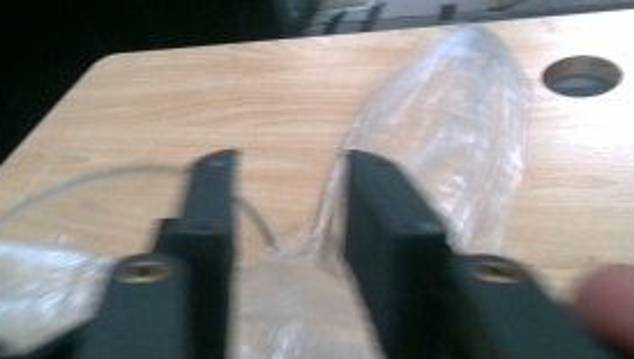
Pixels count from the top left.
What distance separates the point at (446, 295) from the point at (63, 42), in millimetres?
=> 1402 millimetres.
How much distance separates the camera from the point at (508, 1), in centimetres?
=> 165.4 centimetres.
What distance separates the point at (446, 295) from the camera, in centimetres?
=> 7.7 centimetres.
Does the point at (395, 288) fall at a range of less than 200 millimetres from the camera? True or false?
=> True.
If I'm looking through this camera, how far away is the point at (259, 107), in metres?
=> 0.469 metres.
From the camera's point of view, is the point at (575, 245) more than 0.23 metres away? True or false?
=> True.
